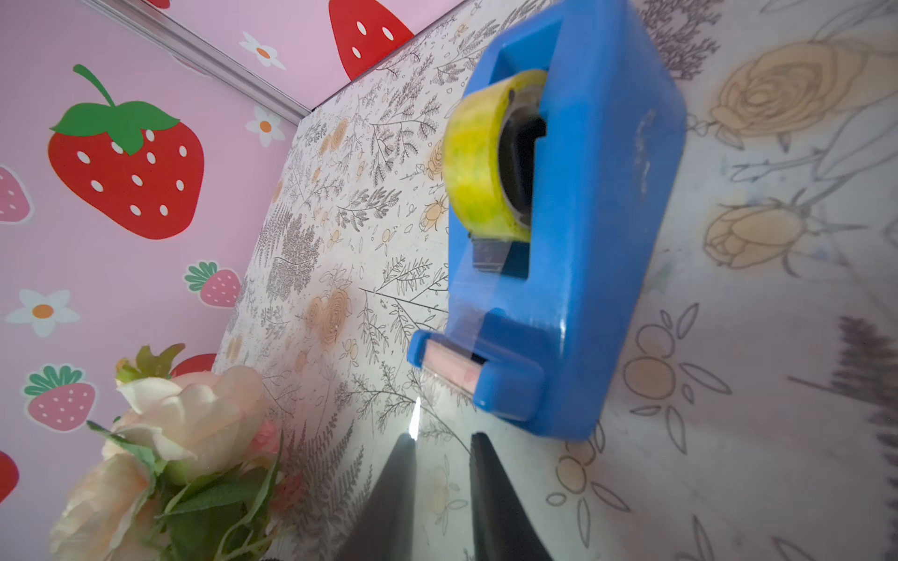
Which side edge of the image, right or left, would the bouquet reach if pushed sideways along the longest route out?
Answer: right
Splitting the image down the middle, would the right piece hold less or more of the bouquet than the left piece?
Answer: less
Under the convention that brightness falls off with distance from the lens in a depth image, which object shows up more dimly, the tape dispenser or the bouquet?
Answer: the bouquet
